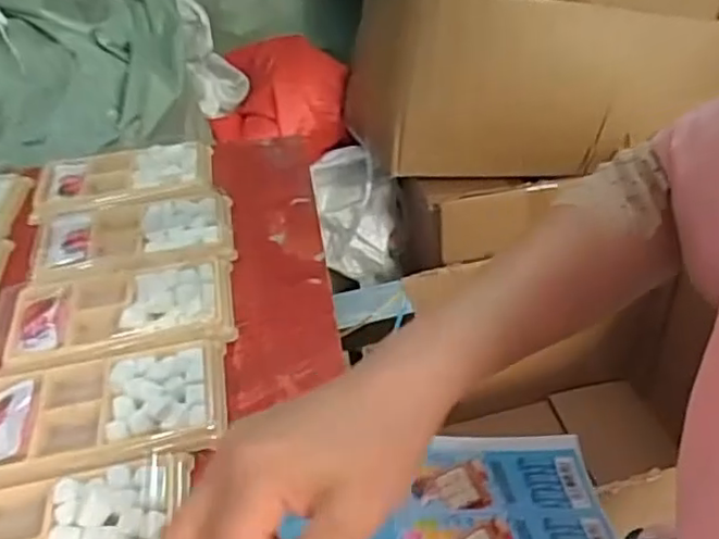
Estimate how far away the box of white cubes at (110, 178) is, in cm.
54.1
